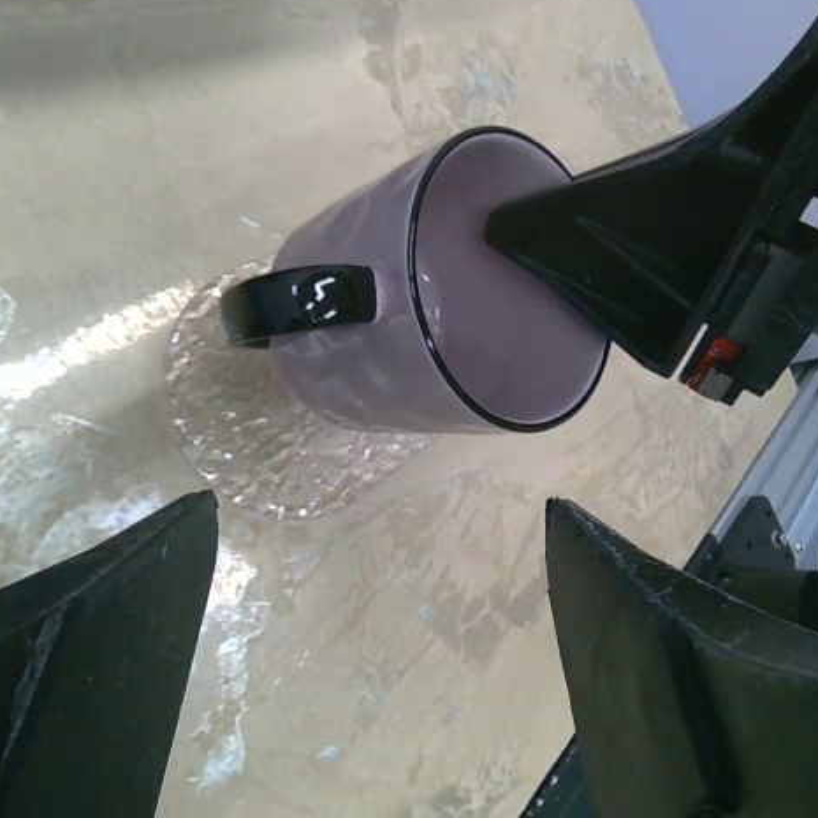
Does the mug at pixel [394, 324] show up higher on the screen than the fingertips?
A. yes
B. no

A

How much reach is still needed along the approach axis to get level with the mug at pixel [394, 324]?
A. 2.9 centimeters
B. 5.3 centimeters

B

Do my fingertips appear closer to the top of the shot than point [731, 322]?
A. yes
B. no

B

